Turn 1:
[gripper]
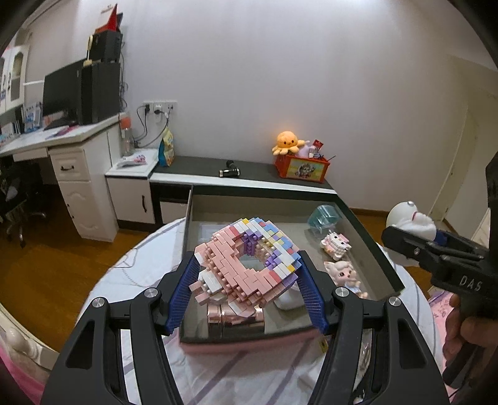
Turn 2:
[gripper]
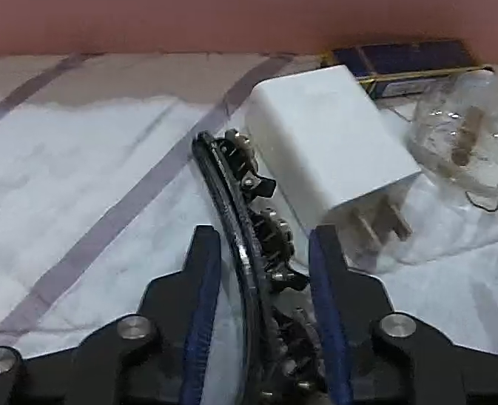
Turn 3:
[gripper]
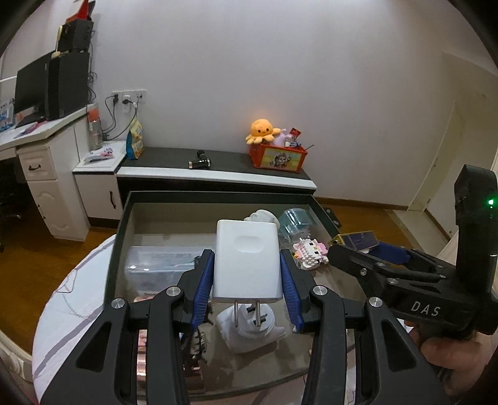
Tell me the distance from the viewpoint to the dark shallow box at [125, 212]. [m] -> 0.20
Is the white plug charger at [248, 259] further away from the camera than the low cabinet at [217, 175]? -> No.
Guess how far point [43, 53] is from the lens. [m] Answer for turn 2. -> 0.16
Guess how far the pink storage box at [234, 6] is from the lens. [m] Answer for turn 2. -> 0.16
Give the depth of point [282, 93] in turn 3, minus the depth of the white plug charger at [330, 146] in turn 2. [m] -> 0.95
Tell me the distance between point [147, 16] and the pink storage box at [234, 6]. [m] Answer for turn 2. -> 0.03
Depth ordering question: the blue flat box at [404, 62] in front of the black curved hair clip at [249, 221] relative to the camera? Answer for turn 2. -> No.
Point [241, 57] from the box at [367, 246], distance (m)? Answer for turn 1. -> 1.22
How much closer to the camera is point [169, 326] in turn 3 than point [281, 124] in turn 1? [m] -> 1.17
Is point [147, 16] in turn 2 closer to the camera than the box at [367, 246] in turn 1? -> Yes.
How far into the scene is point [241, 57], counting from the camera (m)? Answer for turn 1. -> 0.94
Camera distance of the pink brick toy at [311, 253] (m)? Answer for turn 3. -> 0.24
